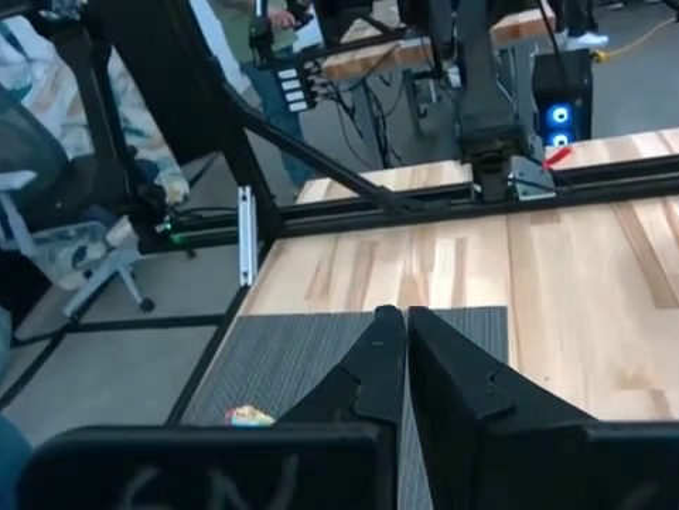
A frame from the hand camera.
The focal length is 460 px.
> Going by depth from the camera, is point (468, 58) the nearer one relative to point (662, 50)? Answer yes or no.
Yes
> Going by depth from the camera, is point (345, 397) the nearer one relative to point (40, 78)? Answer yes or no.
Yes
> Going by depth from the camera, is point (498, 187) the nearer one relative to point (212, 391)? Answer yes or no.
No
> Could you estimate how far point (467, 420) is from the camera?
0.064 m
